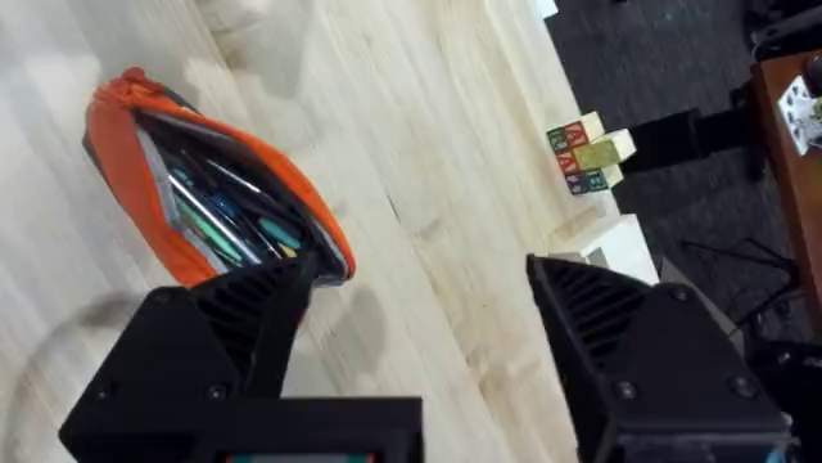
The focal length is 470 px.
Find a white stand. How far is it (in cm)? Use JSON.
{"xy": [620, 250], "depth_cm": 57.1}
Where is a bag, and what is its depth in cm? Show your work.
Pixel: (301, 206)
Edge pixels: (145, 238), (273, 148)
Size in pixels = √((273 − 145)² + (238 − 148)²) = 156 px
True size ≈ 11.6 cm
Depth = focal length × true size ÷ size in pixels = 470 × 11.6 ÷ 156 = 34.9 cm
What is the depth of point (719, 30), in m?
2.525
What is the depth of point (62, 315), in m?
0.348
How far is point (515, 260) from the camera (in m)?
0.558
